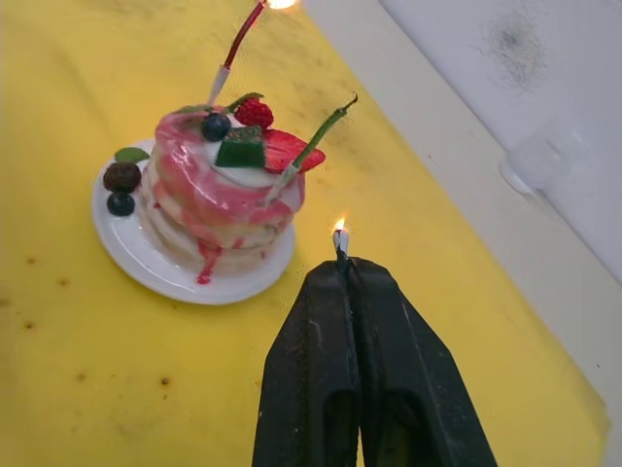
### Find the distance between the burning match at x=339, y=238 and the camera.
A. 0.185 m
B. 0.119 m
B

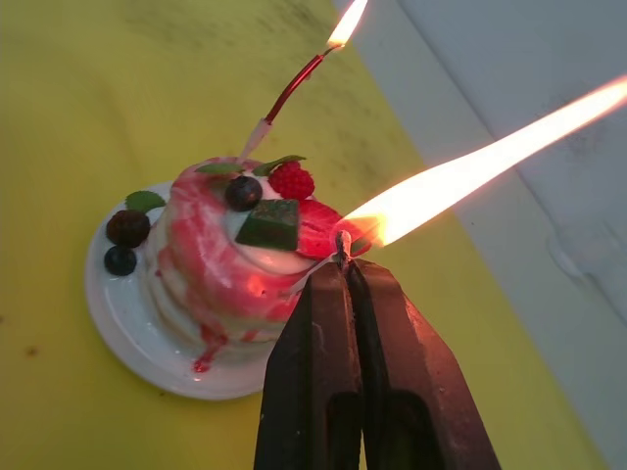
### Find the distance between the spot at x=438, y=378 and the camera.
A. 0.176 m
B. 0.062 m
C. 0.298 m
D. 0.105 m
B

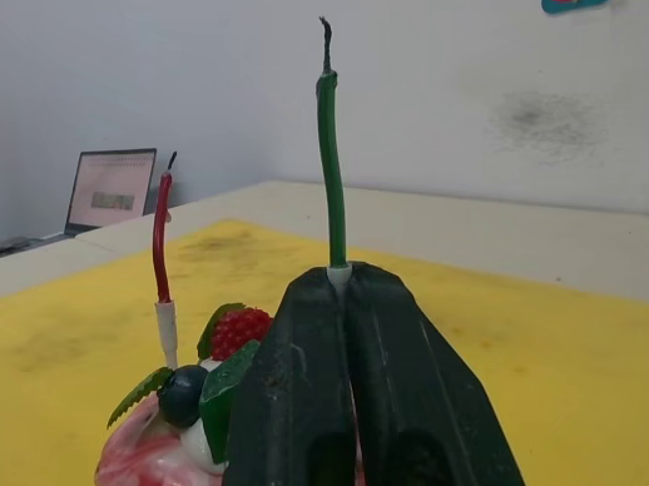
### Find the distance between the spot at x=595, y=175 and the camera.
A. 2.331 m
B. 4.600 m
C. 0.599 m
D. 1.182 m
C

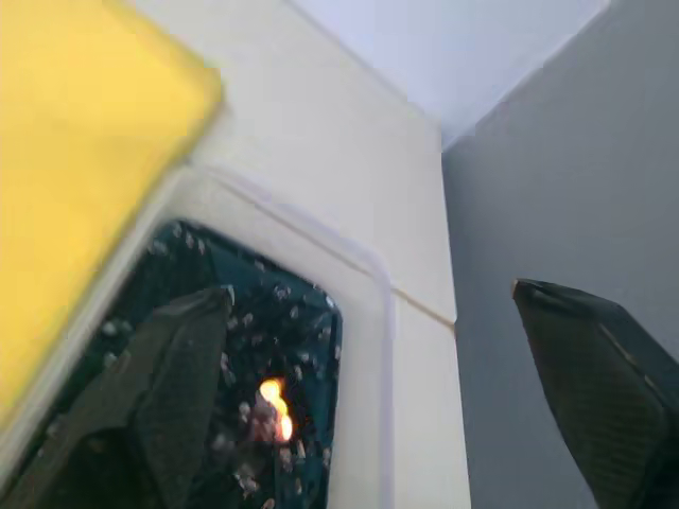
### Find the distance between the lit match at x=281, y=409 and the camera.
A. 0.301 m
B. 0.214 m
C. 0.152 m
B

